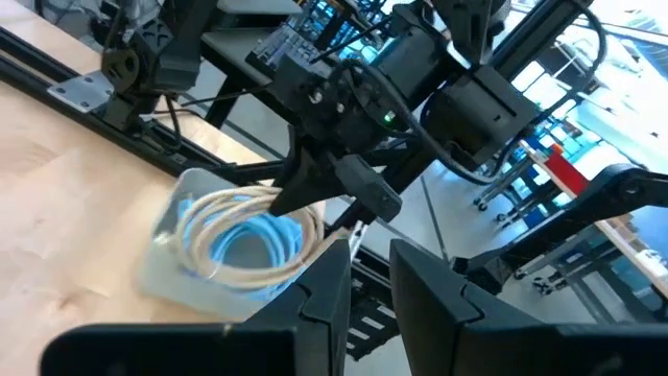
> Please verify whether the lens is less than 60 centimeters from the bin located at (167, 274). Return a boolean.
True
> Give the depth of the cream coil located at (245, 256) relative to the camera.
38.8 centimeters.
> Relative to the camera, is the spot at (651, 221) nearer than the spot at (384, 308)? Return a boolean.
False
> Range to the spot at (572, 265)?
356.1 centimeters.
